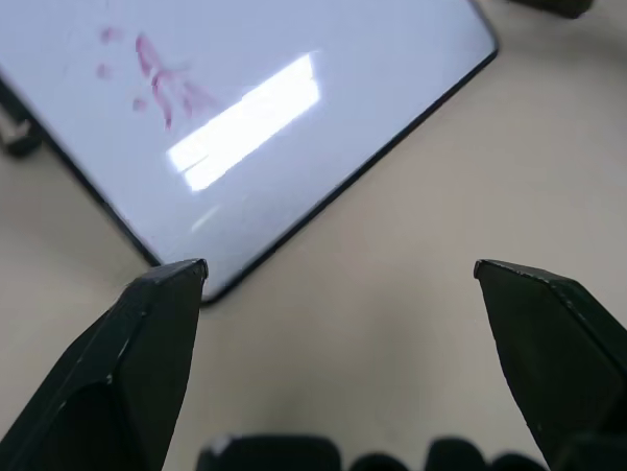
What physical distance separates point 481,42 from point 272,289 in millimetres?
230

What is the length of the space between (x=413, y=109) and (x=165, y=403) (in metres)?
0.223

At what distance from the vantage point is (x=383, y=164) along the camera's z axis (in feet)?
0.774

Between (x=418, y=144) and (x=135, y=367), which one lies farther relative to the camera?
(x=418, y=144)

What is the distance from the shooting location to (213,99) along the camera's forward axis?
18.9 cm

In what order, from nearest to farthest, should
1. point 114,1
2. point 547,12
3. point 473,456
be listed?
point 473,456, point 114,1, point 547,12

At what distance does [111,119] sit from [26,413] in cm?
13.9

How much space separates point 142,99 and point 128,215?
0.051 metres

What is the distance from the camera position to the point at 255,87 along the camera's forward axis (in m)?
0.200

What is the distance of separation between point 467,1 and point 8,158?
0.303 metres

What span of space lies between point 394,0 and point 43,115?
206mm

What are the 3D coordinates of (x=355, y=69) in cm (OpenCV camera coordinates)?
(2.3, -9.3, 23.1)

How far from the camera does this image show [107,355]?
60mm

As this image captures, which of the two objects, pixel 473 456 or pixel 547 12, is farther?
pixel 547 12

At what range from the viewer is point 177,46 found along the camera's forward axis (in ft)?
0.605

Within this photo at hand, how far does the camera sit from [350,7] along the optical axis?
235mm

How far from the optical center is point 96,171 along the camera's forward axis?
0.161 metres

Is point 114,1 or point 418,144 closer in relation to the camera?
point 114,1

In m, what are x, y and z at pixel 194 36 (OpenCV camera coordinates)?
(-0.055, -0.092, 0.189)

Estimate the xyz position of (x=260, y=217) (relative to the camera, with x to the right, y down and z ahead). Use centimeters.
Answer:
(-2.5, -0.8, 19.3)

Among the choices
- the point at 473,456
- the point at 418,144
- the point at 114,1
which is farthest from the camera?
the point at 418,144

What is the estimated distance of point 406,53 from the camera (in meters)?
0.251

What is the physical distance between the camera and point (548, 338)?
0.074 metres
